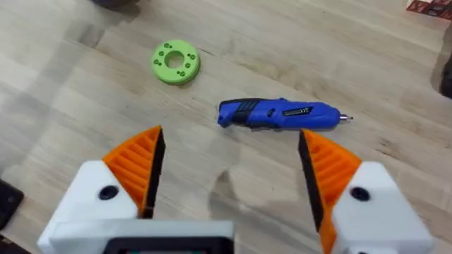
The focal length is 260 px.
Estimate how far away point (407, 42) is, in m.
0.491
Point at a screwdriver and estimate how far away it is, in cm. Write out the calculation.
Location: (279, 114)
Endpoints: (218, 112), (346, 115)
Span in the image = sqrt((346 - 218)^2 + (115 - 112)^2) = 128 px
Real span: about 22.1 cm
Depth = focal length * real span / span in the image = 260 * 22.1 / 128 = 44.9 cm
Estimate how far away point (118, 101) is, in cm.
48.7
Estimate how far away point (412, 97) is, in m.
0.463
